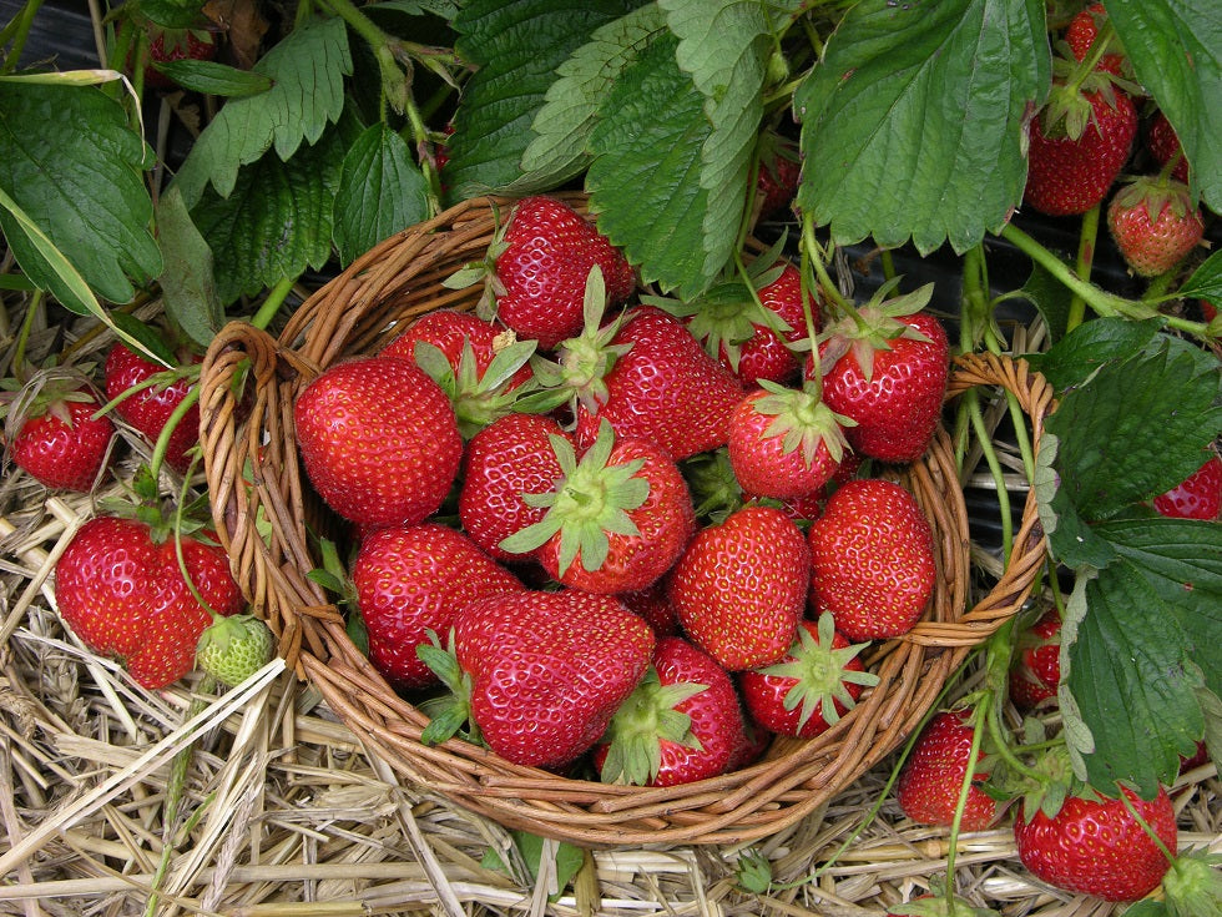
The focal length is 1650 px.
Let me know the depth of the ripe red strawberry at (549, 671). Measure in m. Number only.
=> 0.344
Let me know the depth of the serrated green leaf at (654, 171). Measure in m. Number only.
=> 0.373
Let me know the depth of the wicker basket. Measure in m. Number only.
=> 0.346
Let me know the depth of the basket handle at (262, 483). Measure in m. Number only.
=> 0.363
